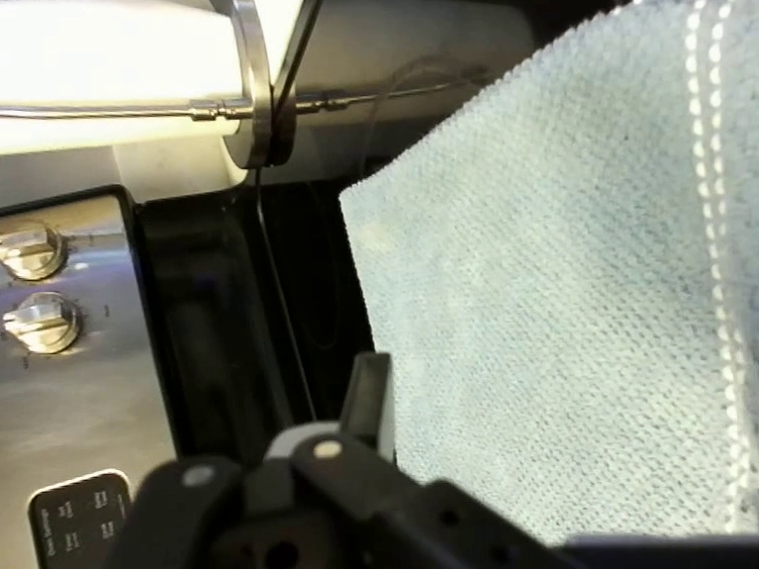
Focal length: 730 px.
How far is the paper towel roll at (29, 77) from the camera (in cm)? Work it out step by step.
Real span ~ 11.4 cm
Endpoints: (22, 0), (36, 150)
Span in the image = sqrt((36 - 22)**2 + (150 - 0)**2) = 151 px
Depth = focal length * real span / span in the image = 730 * 11.4 / 151 = 55.1 cm
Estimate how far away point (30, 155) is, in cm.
73.4
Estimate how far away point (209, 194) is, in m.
0.75
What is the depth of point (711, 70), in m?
0.20
